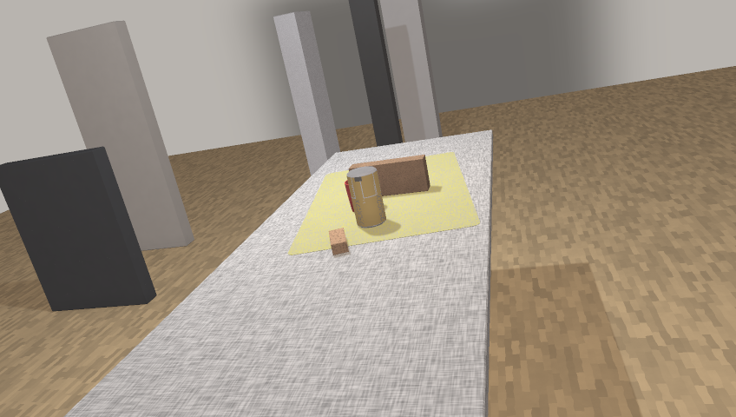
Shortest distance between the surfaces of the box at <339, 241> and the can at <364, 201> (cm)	5.0
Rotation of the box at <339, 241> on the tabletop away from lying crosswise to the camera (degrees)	83
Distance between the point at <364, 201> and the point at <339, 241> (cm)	12.7
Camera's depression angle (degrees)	18
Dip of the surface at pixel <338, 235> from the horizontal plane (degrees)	0
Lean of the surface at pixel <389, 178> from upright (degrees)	0
